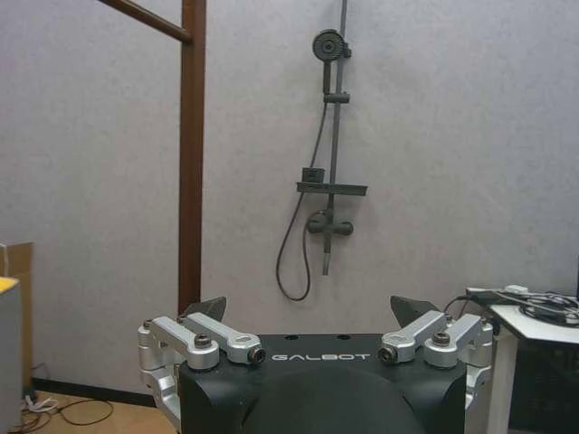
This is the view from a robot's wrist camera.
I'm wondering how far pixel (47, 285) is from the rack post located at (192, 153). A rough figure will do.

1.5 meters

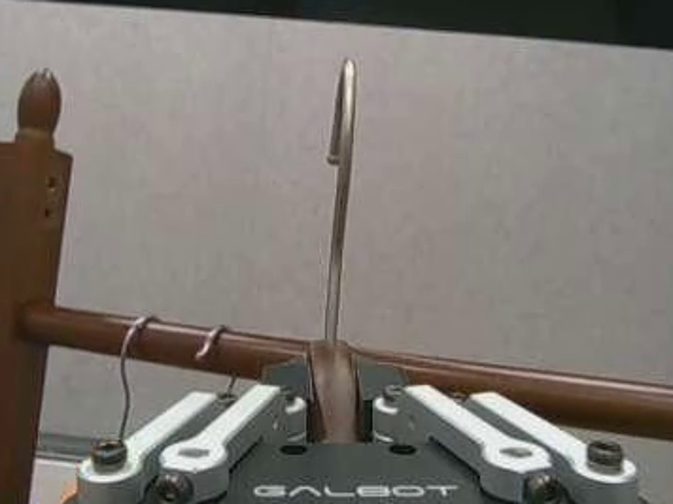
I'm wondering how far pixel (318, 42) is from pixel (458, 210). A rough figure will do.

0.6 meters

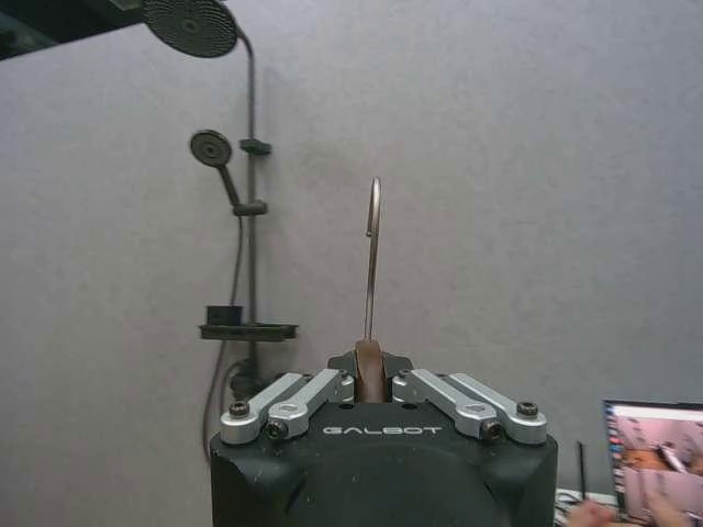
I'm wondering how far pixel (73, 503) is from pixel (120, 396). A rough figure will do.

0.5 meters

